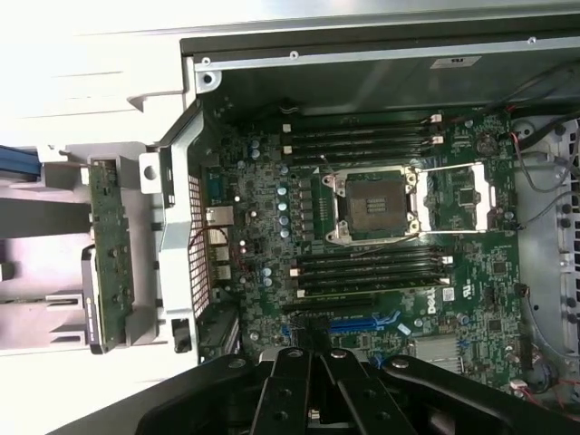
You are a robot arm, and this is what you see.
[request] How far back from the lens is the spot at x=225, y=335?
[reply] 27.0 cm
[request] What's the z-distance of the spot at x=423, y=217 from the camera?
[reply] 34.1 cm
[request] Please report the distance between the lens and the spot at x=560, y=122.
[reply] 36.1 cm
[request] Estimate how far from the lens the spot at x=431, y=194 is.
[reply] 35.1 cm
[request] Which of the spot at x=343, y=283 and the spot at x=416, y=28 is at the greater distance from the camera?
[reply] the spot at x=343, y=283
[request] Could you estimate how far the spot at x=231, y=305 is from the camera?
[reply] 34.0 cm
